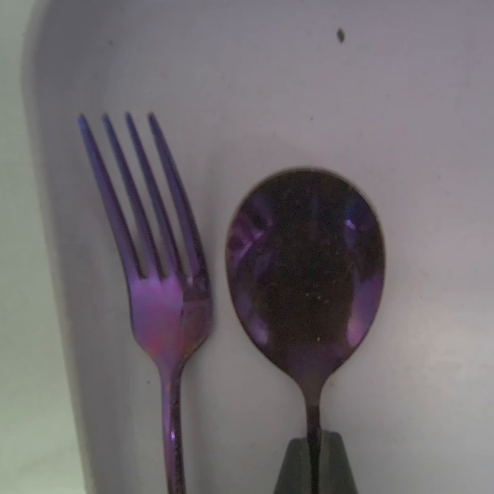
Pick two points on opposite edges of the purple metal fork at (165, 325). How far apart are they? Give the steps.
True size ≈ 2.2 cm
Endpoints: (133, 333), (212, 315)
Size in the image = sqrt((212 - 133)^2 + (333 - 315)^2) = 81 px
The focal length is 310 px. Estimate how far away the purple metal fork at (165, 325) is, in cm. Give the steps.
Depth = focal length * true size / size in the image = 310 * 2.2 / 81 = 8.4 cm
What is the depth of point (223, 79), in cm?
8.5
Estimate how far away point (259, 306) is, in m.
0.086
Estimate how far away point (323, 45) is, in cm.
8.4
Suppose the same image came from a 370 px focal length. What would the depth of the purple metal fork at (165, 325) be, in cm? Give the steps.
Depth = focal length * true size / size in the image = 370 * 2.2 / 81 = 10.0 cm
